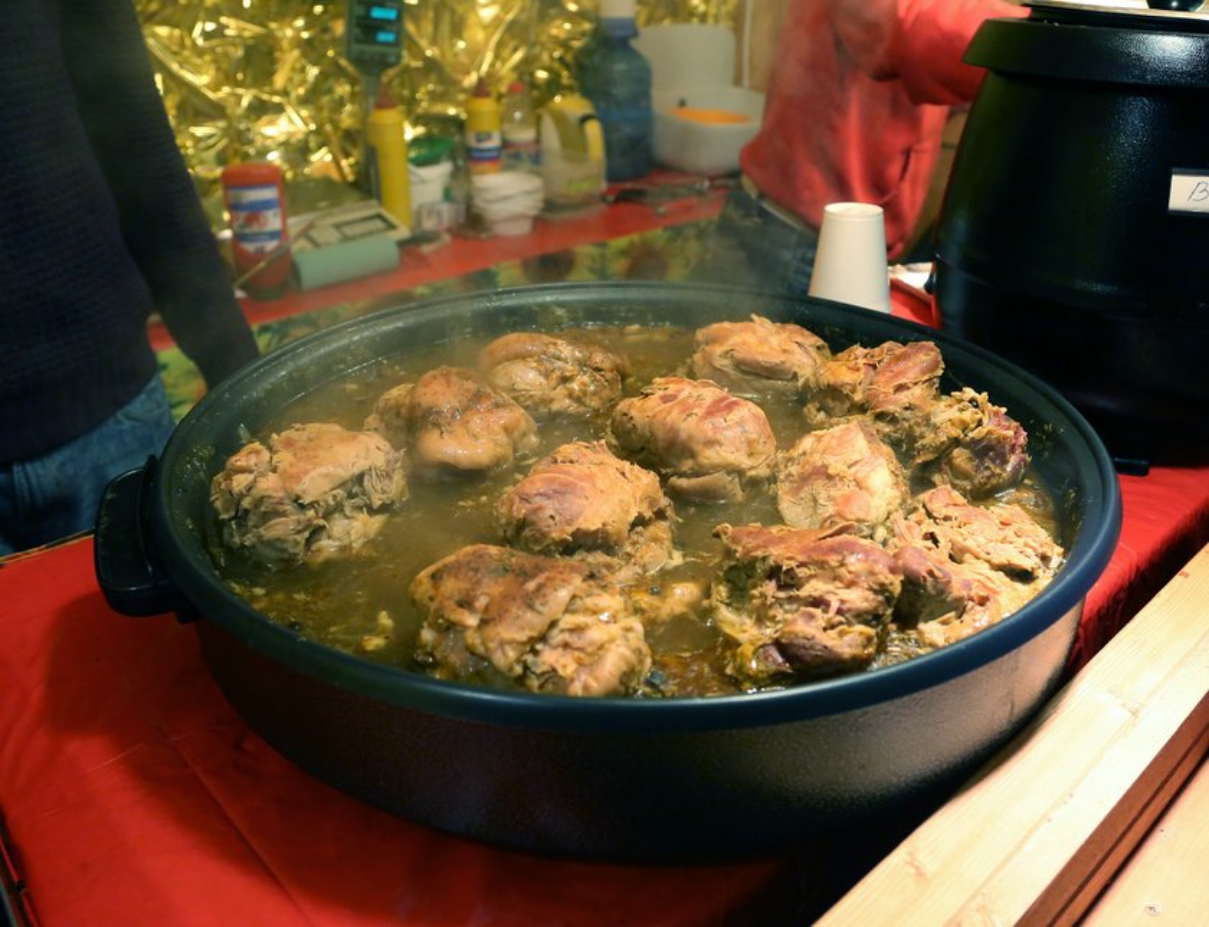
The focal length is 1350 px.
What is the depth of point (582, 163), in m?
1.860
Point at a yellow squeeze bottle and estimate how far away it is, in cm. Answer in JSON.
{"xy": [389, 157], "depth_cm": 169.2}
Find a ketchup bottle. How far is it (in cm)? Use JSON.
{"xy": [258, 226], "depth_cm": 150.6}
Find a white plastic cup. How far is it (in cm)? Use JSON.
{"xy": [852, 256], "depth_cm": 112.5}
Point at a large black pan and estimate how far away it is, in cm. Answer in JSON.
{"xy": [608, 744], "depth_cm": 70.9}
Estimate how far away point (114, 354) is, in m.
1.143
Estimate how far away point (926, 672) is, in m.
0.719
